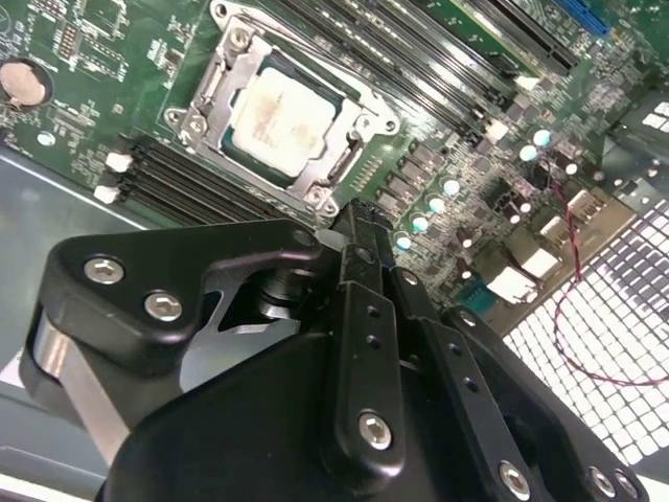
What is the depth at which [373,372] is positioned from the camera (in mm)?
74

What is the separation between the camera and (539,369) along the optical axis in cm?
20.3

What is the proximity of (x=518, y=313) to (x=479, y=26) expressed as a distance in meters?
0.149

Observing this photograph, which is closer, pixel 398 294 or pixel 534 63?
pixel 398 294

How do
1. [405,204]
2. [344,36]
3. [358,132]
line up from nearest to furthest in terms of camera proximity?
[344,36]
[358,132]
[405,204]

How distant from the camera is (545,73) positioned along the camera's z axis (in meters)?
0.196

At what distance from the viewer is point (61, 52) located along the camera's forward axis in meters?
0.193

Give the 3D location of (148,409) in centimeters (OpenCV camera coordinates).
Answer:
(-2.8, 2.5, 6.3)

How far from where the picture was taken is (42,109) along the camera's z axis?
206 millimetres

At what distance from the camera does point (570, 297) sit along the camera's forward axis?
0.208 m

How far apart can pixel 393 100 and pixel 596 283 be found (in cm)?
13.2

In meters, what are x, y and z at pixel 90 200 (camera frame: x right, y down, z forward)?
(-0.132, -0.027, 0.224)

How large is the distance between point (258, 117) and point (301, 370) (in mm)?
153

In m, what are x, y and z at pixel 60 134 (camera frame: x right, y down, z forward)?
(-0.141, -0.060, 0.213)

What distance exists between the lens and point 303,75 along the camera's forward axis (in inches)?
7.61

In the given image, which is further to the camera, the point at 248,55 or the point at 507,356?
the point at 248,55

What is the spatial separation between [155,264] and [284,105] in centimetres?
13.9

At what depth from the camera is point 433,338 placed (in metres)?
0.093

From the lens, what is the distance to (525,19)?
17.7cm

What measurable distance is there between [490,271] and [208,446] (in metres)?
0.204

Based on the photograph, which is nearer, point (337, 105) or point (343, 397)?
point (343, 397)

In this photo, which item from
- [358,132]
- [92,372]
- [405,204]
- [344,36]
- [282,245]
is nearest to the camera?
[92,372]

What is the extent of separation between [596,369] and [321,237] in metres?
0.139
